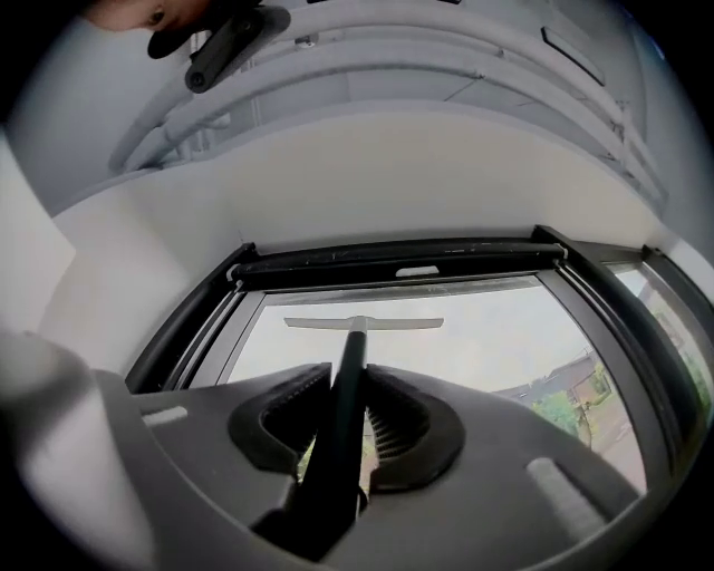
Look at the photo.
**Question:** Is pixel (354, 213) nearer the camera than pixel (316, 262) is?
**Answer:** no

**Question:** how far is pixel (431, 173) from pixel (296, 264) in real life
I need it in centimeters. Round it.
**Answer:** 35 centimeters

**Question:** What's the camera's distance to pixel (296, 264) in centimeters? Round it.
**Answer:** 32 centimeters

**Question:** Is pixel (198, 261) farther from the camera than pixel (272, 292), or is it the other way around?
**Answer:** pixel (272, 292)

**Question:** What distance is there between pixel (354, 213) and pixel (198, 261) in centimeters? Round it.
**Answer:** 37 centimeters

